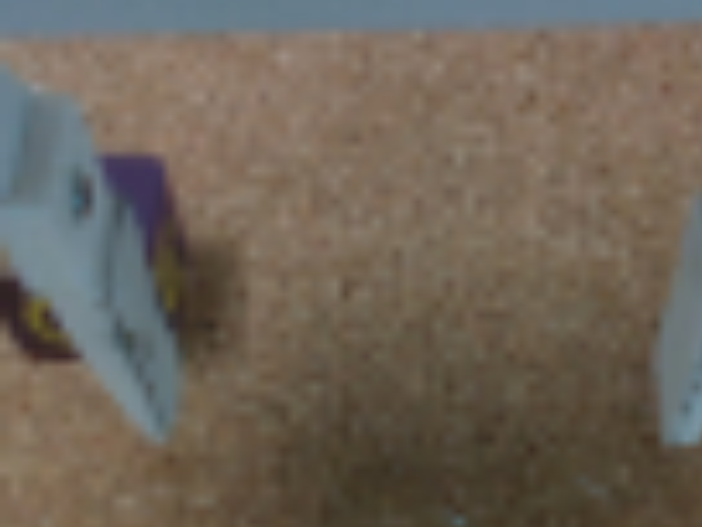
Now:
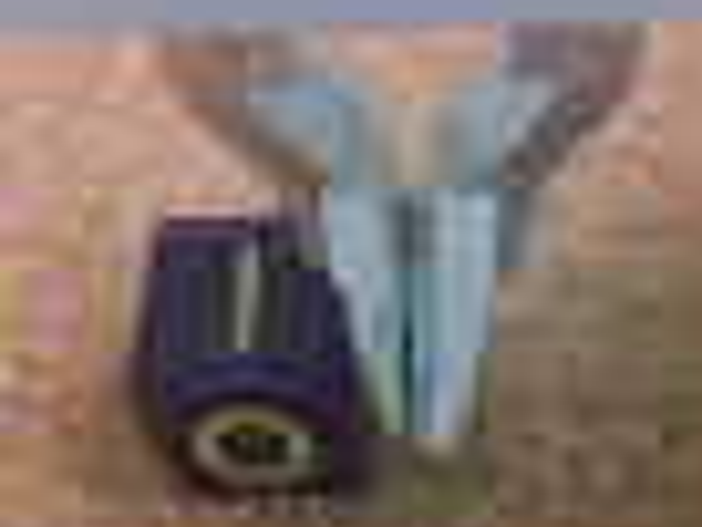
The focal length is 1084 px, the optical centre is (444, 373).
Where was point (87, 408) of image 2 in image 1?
out of view
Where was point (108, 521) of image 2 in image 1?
out of view
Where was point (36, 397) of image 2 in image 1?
out of view
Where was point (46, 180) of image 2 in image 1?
out of view
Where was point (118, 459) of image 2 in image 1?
out of view
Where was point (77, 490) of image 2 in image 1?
out of view
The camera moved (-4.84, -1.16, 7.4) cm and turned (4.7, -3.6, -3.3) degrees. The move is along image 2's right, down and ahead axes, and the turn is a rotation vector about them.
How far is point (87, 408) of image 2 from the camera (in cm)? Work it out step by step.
Match in image 1: out of view, so can't triangulate
Depth ≈ 20.1 cm
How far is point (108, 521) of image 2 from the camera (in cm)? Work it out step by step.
Match in image 1: out of view, so can't triangulate
Depth ≈ 18.9 cm
